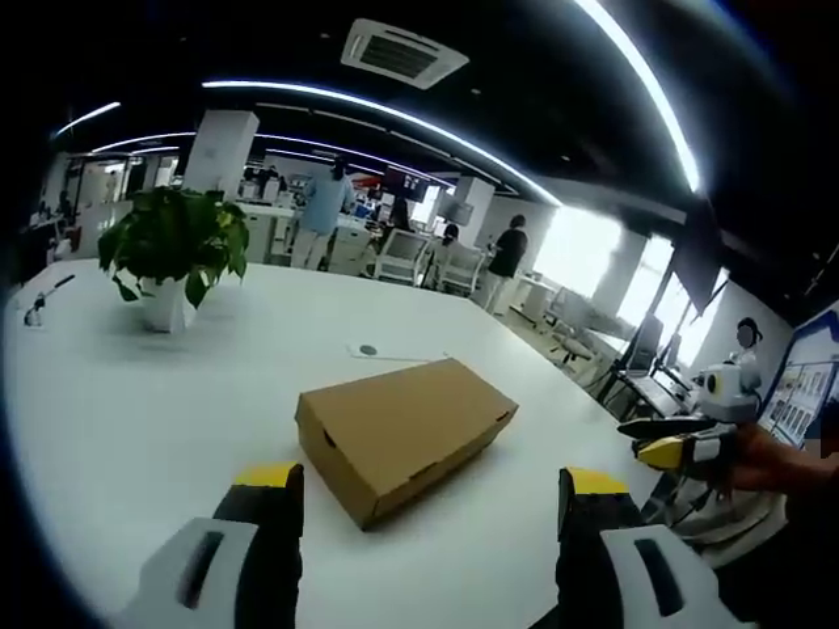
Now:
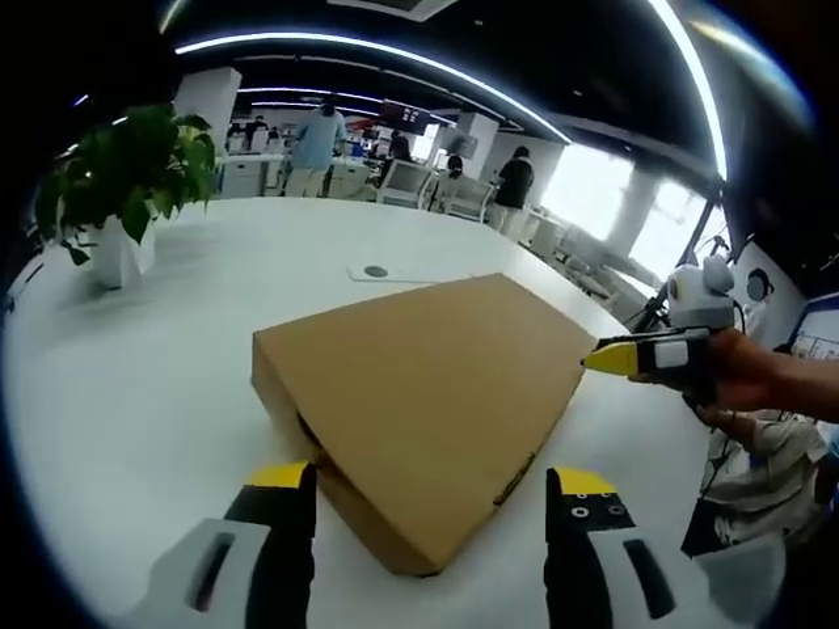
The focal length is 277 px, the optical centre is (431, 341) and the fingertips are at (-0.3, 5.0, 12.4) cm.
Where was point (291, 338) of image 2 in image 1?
[326, 401]
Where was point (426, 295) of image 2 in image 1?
[402, 377]
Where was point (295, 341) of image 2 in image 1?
[329, 403]
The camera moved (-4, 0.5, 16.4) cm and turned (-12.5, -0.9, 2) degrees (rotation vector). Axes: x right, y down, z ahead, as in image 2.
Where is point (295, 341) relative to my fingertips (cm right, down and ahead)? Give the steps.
In image 1: (329, 403)
Lens distortion: too large to triangulate
Depth ≈ 13.4 cm
Right of the camera ≈ -7.2 cm
Down from the camera ≈ 0.0 cm
From the fingertips = (right, down, depth) - fingertips = (-7.2, 0.0, 13.4) - (-0.3, 5.0, 12.4) = (-6.9, -5.0, 1.0) cm
Would the fingertips close on that exact spot? no
